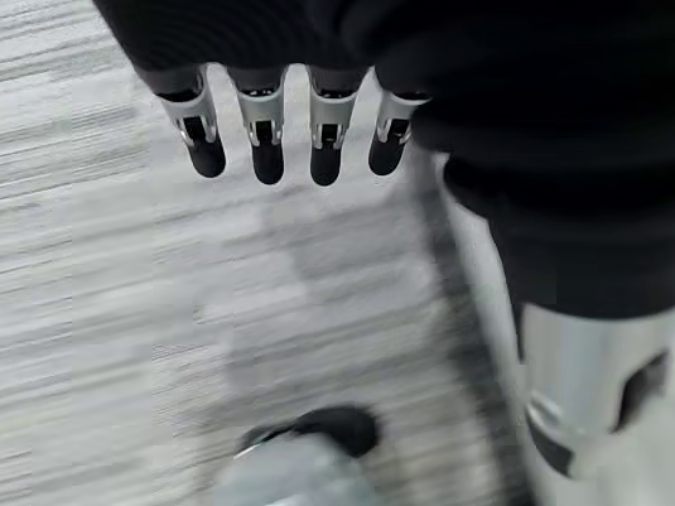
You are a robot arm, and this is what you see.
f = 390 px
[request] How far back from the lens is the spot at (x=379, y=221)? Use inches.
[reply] 24.0
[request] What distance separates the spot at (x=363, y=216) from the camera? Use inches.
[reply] 24.0
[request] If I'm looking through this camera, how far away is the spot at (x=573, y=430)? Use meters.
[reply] 0.156
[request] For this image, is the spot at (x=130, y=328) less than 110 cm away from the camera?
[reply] Yes
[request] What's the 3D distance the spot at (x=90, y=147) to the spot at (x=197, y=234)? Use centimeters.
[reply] 22.9
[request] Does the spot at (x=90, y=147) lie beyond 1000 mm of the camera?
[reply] No
